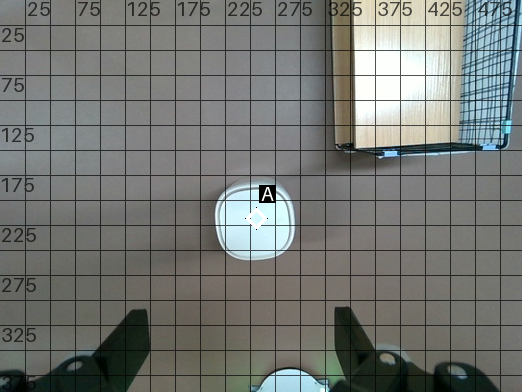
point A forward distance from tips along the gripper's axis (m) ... 0.377
